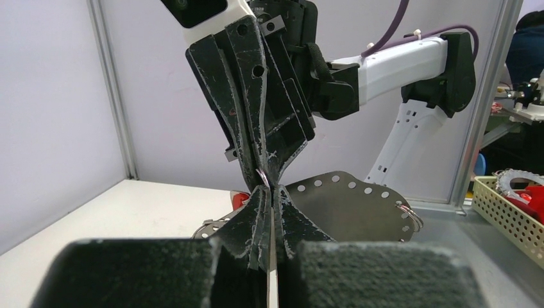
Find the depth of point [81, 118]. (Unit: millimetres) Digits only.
773
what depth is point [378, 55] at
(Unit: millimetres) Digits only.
362
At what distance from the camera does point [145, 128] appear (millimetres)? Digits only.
897
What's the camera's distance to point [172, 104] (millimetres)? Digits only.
847
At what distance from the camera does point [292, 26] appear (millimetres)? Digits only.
267
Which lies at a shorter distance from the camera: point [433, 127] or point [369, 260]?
point [369, 260]
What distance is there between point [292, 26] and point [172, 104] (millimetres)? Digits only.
668
